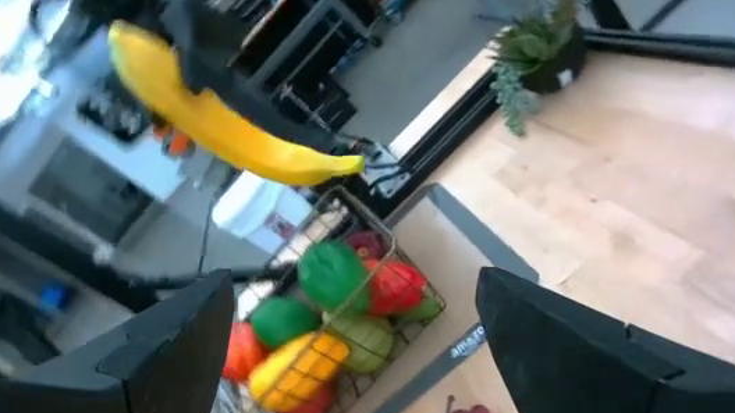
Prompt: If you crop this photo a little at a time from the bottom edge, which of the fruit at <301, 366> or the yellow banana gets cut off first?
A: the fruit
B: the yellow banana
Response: A: the fruit

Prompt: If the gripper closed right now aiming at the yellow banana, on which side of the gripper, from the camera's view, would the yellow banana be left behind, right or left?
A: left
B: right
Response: A: left

